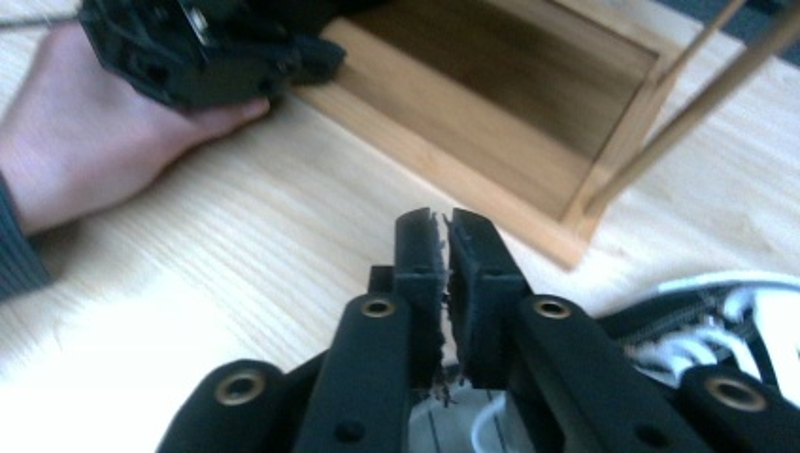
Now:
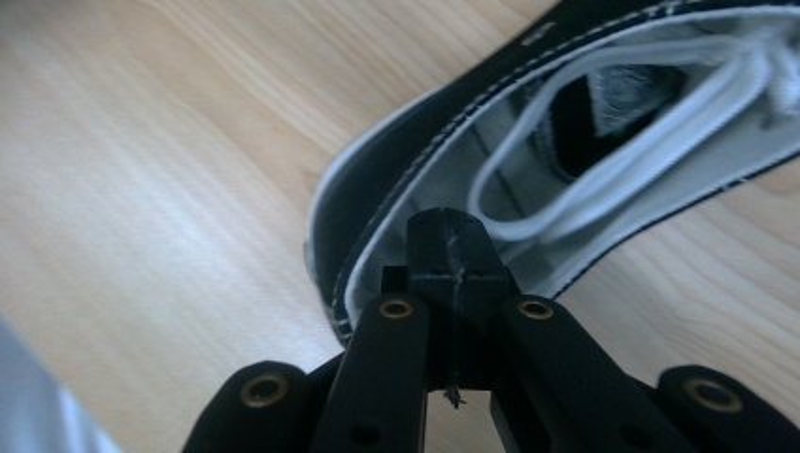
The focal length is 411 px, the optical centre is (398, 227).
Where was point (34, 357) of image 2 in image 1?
out of view
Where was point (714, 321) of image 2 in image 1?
out of view
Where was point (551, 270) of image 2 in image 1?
out of view
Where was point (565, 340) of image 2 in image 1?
on the gripper
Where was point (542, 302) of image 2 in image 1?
on the gripper
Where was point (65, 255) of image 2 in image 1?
out of view
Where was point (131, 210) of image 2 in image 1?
out of view
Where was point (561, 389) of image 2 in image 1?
on the gripper
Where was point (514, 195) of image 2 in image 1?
out of view
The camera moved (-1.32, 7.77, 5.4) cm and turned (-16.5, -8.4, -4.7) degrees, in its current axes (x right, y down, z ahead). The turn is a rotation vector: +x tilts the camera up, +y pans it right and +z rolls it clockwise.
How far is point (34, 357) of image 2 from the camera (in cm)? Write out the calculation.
Same point in image 1: out of view, so can't triangulate
Depth by eye ≈ 16.2 cm
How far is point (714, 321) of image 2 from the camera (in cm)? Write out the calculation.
Same point in image 1: out of view, so can't triangulate
Depth by eye ≈ 15.4 cm
